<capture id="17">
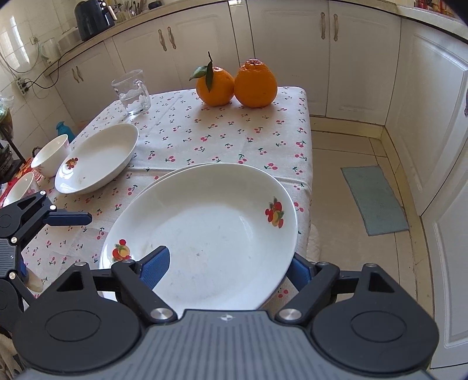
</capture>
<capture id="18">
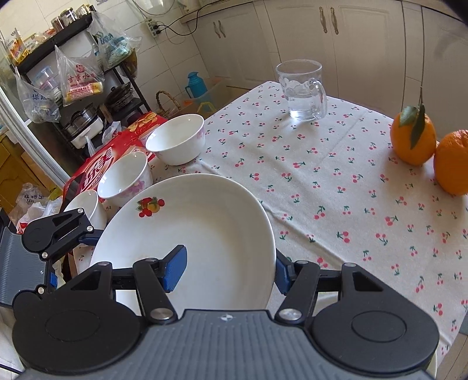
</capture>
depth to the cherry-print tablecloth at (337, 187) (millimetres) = 255
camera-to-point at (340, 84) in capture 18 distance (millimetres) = 911
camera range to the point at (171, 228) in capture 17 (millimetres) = 201
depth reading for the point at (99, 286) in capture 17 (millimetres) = 81
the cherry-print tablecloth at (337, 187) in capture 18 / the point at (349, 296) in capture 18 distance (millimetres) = 225
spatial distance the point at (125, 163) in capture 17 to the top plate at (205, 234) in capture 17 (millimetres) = 195
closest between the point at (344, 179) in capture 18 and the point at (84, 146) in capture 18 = point at (344, 179) in capture 18
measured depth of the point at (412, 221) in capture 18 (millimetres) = 189
